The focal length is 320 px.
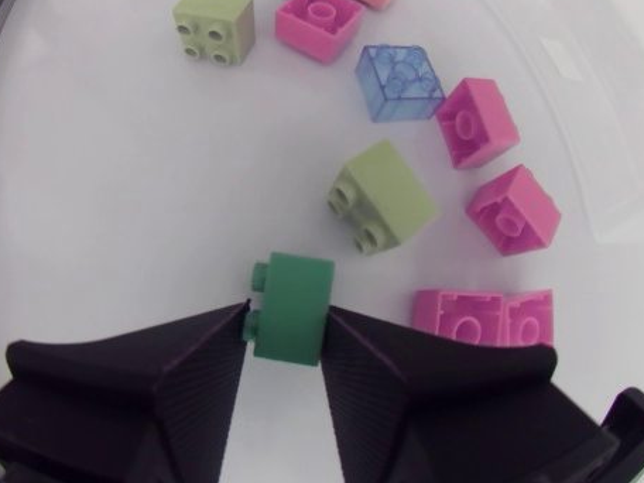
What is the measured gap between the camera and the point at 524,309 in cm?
11.6

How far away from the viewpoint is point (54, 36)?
0.395 ft

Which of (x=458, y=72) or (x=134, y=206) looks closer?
(x=134, y=206)

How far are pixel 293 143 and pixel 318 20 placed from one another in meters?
0.061

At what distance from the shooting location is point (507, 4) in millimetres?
178

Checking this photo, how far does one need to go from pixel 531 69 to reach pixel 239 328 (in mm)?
237

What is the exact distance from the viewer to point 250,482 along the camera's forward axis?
0.107 meters

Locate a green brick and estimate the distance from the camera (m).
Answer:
[297, 287], 0.096 m

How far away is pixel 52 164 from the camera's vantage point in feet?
0.368

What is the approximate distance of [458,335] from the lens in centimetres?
11.3

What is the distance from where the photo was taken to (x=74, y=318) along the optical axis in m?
0.105

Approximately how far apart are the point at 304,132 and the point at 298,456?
0.453 feet

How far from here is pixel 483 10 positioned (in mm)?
170

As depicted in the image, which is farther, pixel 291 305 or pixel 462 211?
pixel 462 211

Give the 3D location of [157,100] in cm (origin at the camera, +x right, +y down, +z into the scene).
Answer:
(-7.5, -6.5, 12.5)

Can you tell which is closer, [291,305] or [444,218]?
[291,305]

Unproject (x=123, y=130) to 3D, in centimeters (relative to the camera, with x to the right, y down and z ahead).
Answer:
(-9.0, -5.1, 12.0)

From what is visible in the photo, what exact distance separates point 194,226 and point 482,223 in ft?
0.408

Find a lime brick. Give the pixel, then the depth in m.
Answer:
(384,198), 0.100 m
